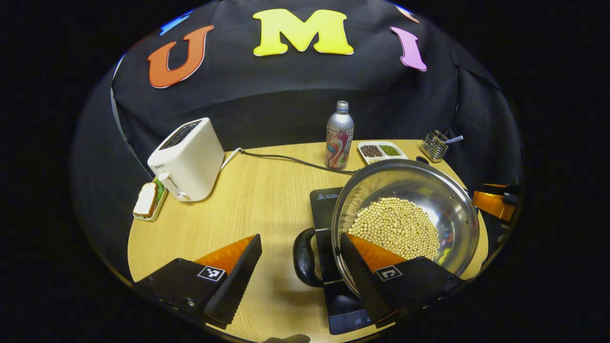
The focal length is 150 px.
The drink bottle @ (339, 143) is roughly 57 millimeters across.
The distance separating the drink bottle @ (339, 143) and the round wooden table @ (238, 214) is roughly 281 millimeters.
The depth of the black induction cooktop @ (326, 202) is 246 millimeters.
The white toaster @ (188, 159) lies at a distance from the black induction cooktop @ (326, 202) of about 292 millimeters.
